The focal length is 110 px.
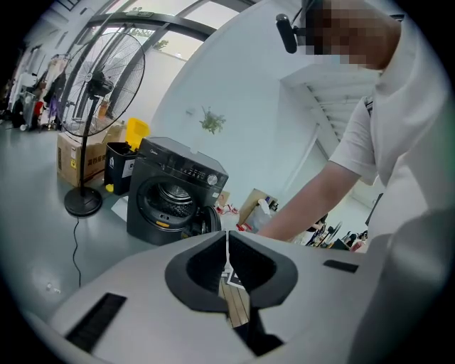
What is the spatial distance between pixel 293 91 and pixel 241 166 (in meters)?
1.453

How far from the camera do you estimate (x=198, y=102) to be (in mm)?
1072

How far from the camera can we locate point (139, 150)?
516mm

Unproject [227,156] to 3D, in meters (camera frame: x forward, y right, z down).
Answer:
(1.366, -0.004, -0.321)

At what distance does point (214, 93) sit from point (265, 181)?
1414mm

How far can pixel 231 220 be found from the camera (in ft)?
3.871

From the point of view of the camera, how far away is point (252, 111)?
1.223 metres

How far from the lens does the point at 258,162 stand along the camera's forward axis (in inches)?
58.99

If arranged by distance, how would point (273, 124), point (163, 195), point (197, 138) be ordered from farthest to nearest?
1. point (273, 124)
2. point (163, 195)
3. point (197, 138)

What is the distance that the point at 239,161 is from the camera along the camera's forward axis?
4.678ft

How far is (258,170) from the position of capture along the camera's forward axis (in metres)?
1.549

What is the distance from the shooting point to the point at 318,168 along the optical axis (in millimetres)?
1988

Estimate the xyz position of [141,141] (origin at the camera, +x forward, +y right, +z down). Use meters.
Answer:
(0.506, -0.494, -0.226)

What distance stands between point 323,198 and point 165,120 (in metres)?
1.490

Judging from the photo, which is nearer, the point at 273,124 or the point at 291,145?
the point at 273,124

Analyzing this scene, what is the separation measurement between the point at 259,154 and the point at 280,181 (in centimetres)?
65.1

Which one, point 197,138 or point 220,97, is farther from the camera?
point 220,97

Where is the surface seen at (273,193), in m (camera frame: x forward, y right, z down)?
(1.789, 0.815, 0.213)

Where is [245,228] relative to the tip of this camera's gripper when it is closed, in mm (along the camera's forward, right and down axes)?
(915, 168, 428)

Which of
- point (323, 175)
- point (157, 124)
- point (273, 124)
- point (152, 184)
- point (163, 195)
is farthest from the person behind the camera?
point (273, 124)

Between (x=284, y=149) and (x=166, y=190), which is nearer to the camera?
(x=166, y=190)

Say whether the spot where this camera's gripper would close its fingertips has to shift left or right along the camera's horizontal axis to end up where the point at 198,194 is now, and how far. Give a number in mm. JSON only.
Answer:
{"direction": "left", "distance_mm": 195}

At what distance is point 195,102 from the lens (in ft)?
3.496

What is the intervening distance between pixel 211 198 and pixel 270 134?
1.231 m

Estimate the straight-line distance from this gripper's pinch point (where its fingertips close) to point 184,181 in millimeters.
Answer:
587

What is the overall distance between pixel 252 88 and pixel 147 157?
56.10 inches

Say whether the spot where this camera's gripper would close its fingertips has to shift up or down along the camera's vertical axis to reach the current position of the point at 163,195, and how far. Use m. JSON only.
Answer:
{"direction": "down", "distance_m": 0.088}
